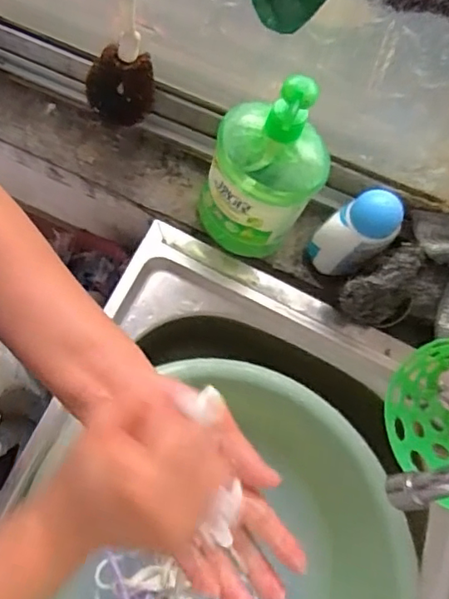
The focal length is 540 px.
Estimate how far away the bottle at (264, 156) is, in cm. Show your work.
Edges: (294, 75), (244, 257)
Real span ≈ 20.0 cm
Span in pixels = √((294 − 244)² + (257 − 75)²) = 189 px
Depth = focal length × real span ÷ span in pixels = 540 × 20.0 ÷ 189 = 57.1 cm
